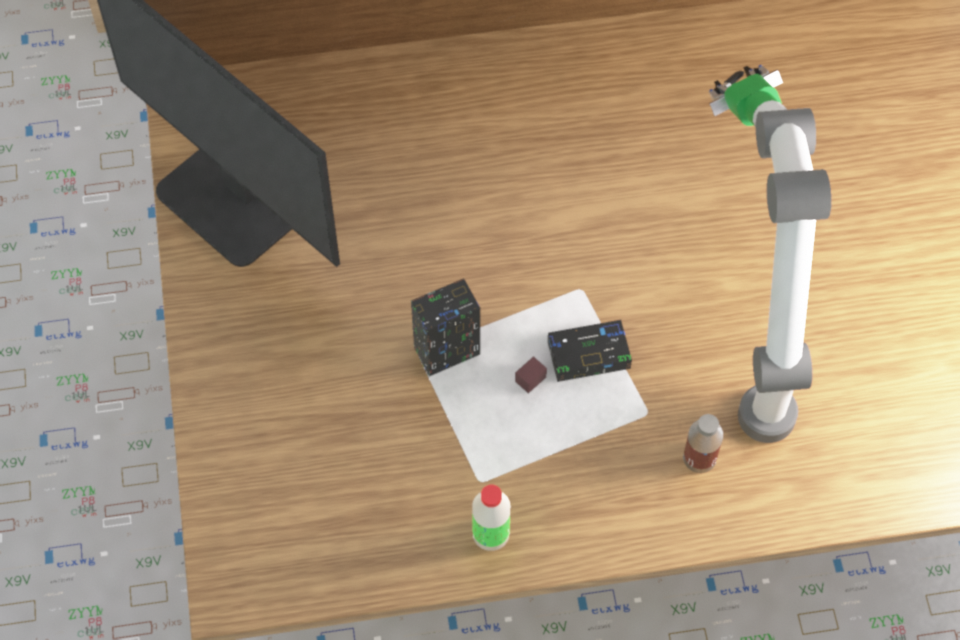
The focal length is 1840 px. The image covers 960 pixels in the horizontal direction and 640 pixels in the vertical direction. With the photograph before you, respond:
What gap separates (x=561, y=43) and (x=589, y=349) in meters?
0.61

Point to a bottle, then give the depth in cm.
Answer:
(703, 444), 269.2 cm

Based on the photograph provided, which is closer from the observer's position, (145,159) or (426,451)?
(426,451)

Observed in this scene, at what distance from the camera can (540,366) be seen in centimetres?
282.0

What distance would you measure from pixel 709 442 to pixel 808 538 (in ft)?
0.69

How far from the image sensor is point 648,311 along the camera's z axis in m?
2.90

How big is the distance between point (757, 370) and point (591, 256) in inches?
15.85

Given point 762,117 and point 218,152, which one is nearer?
point 762,117

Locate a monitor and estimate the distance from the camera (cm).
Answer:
[234,139], 278.5 cm

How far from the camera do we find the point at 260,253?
9.657ft

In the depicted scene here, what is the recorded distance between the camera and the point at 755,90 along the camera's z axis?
8.986 ft

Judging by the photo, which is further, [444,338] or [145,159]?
[145,159]

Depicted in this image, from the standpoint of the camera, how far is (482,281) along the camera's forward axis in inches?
115.32

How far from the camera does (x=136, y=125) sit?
3.97 metres

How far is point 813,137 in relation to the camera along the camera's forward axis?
8.561 feet

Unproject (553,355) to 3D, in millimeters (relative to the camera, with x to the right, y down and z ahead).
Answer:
(113, 55, 2831)

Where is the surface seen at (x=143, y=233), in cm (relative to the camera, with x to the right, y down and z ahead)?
(-70.0, -18.0, 383.7)

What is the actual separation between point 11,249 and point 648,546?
1712 millimetres

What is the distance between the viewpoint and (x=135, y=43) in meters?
2.82
